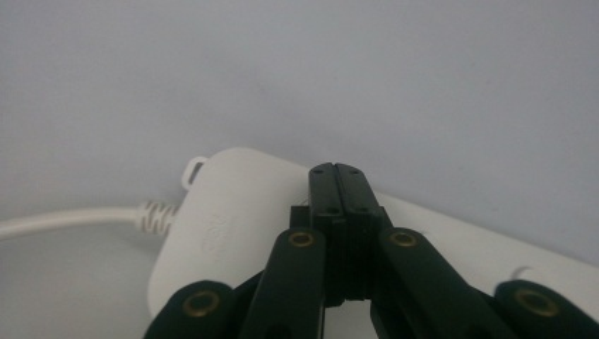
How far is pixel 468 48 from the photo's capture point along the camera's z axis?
0.20 metres

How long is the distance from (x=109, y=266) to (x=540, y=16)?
12.01 inches

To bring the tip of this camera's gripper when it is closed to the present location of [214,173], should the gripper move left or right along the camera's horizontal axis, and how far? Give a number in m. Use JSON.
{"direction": "left", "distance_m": 0.042}

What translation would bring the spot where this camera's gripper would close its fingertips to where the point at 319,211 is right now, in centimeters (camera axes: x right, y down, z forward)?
(-0.4, 0.4, -3.5)

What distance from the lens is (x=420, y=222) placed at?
12.5cm

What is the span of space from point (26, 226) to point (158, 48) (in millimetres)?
104

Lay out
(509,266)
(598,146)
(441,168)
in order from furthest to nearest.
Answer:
1. (598,146)
2. (441,168)
3. (509,266)

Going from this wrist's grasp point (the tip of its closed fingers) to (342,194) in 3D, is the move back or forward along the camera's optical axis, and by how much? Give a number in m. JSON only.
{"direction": "back", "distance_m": 0.027}

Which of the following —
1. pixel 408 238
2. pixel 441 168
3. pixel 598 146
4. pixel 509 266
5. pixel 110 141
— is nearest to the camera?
pixel 408 238

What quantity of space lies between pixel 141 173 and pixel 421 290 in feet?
0.43

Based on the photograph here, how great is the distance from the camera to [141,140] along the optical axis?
5.85 inches

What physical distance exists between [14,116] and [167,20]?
0.290 ft

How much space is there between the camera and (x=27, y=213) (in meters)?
0.13

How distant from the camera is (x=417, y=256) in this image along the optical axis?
0.212 feet

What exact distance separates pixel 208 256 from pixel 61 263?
7.0 cm

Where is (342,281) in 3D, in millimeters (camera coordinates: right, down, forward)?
(11, 28, 77)

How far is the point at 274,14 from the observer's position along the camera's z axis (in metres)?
0.18

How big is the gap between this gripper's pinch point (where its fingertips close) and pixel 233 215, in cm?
3.5

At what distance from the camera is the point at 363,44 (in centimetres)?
18.6

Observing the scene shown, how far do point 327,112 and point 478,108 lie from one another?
94 millimetres

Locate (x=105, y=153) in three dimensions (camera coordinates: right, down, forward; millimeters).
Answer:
(-92, -8, 144)

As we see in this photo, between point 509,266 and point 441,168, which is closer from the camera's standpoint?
point 509,266

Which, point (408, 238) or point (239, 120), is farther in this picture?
point (239, 120)

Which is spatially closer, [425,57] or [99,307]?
[99,307]

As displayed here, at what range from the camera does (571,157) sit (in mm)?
183

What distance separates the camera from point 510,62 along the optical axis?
0.20 m

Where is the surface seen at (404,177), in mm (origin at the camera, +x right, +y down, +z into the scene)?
(56, 4, 163)
